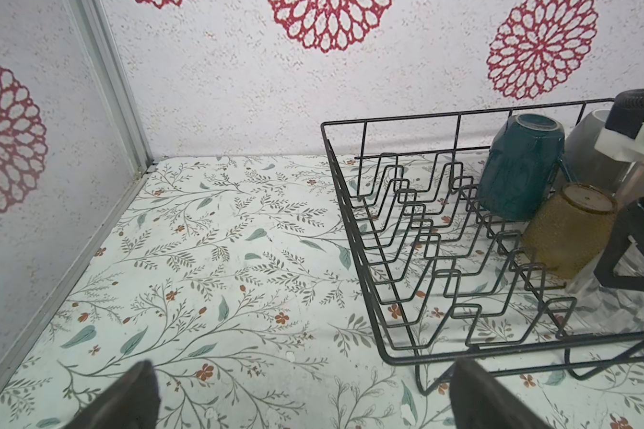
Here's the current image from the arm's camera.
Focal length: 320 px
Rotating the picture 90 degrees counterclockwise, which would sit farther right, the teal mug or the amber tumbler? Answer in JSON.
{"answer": "the amber tumbler"}
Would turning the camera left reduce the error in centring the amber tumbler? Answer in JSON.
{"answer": "no"}
